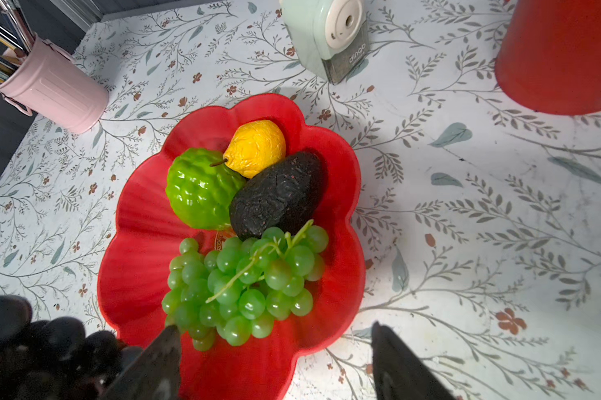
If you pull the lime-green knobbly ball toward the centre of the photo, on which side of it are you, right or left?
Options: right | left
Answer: right
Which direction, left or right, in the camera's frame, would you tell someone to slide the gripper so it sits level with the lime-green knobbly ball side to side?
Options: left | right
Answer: left
